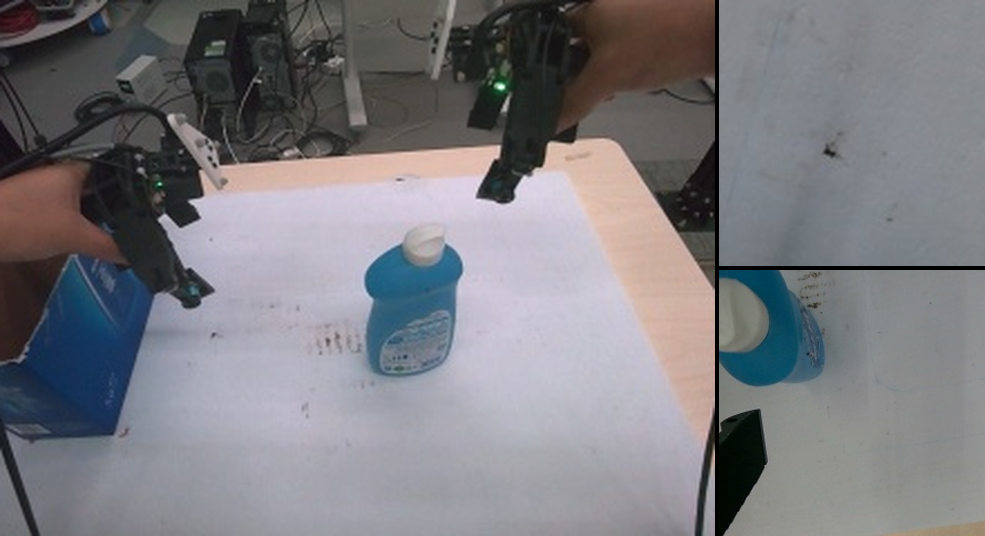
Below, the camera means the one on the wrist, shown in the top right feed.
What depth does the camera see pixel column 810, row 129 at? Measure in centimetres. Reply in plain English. 24.2 cm or so.
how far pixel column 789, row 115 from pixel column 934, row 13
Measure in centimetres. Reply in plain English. I get 8.1 cm.
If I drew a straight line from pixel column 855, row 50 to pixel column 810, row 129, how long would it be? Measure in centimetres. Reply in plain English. About 4.2 cm, straight-line.
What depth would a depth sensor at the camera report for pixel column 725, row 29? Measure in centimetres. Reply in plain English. I'd estimate 23.6 cm.
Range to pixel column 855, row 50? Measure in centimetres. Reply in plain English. The depth is 23.7 cm.
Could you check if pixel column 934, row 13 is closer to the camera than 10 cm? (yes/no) no
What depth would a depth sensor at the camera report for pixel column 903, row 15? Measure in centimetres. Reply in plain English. That's 23.5 cm.
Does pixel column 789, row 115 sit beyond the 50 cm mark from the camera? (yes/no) no
